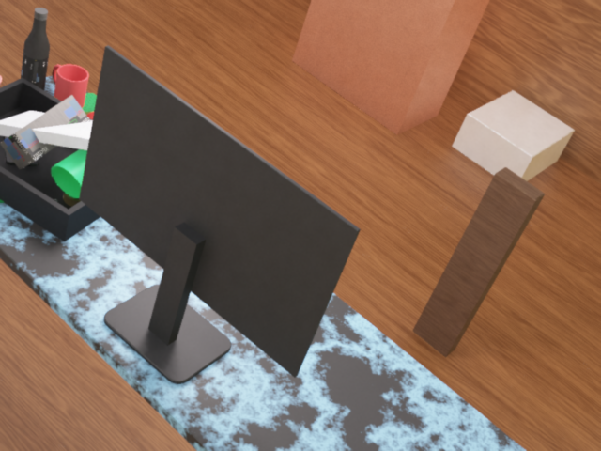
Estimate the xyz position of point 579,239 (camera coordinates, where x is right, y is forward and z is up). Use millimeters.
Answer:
(1275, 4171, -62)

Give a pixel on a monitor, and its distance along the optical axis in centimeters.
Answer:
(207, 229), 162.1 centimeters

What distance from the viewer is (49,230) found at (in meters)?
1.933

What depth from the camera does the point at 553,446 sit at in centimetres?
314.2

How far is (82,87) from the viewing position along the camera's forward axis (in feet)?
7.376

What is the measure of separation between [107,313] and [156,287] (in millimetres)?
131

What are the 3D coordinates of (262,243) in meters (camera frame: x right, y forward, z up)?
(-0.064, 1.548, -0.031)

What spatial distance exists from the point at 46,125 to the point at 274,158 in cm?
203.3

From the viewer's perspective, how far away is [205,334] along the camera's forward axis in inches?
71.90

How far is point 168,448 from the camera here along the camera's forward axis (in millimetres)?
2694

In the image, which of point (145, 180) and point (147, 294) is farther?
point (147, 294)

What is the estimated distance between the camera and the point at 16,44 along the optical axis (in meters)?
4.065

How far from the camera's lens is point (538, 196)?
287.8cm

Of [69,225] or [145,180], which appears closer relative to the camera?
[145,180]

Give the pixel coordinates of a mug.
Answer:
(70,83)

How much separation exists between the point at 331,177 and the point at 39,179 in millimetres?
2070

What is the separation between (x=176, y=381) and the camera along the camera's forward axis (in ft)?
5.638

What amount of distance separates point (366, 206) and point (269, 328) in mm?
2317
